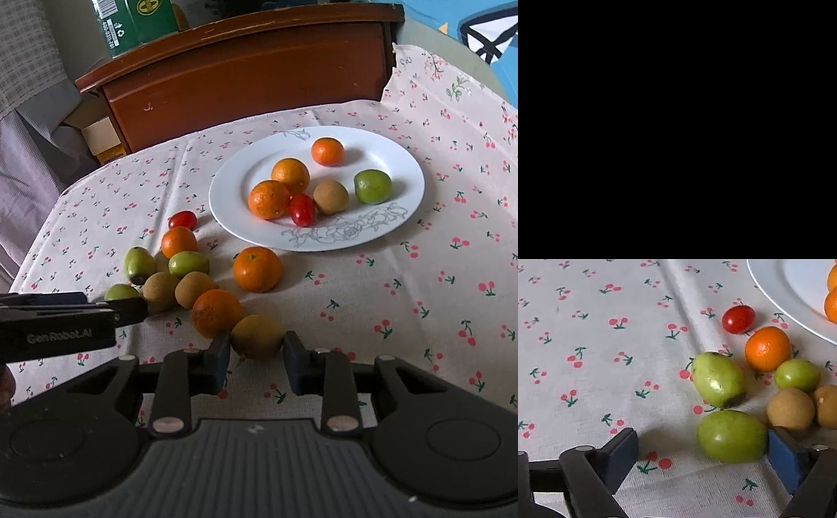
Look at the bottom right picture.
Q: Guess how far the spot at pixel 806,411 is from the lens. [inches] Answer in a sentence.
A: The distance from the camera to the spot at pixel 806,411 is 6.2 inches.
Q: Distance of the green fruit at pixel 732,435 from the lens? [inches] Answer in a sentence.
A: From the viewpoint of this photo, the green fruit at pixel 732,435 is 5.9 inches away.
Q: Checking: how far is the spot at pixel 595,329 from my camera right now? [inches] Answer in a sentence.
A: From the viewpoint of this photo, the spot at pixel 595,329 is 8.7 inches away.
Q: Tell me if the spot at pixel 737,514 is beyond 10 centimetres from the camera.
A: Yep
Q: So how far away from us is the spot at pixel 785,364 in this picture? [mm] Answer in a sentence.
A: The depth of the spot at pixel 785,364 is 179 millimetres.
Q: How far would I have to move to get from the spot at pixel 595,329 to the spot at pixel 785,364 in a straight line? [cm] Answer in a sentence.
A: Measured in 3D, the distance from the spot at pixel 595,329 to the spot at pixel 785,364 is 13.4 centimetres.
